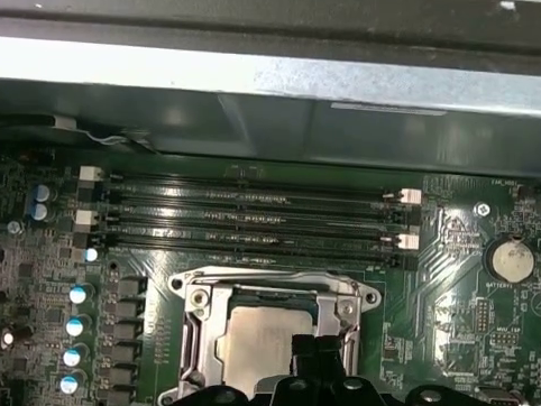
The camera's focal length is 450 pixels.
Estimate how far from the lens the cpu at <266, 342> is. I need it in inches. 8.2
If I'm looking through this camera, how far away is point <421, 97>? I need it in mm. 70
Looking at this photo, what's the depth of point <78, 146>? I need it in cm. 21.8
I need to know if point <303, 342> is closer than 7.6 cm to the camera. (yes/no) No
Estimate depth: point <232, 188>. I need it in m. 0.218
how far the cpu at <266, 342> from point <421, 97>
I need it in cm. 16.4
